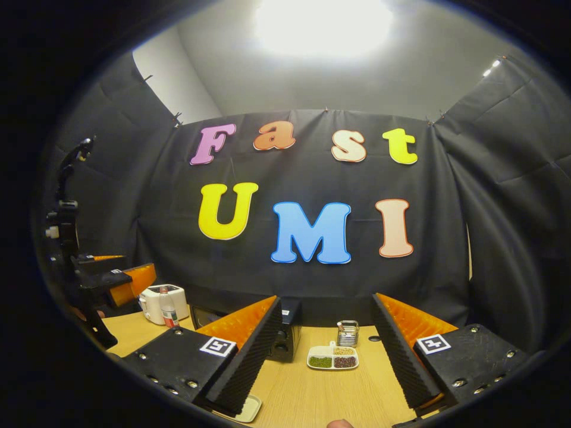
| farther from lens, the spot at (314, 78) or the spot at (175, 137) | the spot at (314, 78) |
| the spot at (437, 175) vs the spot at (294, 322) farther | the spot at (437, 175) |
| the spot at (225, 266) z distance from camera | 0.840 m |
| the spot at (223, 111) depth | 2.354 m |
| point-to-point distance the spot at (175, 137)–the spot at (437, 175) | 1.798 m |
| range to the spot at (400, 274) | 0.666 m |
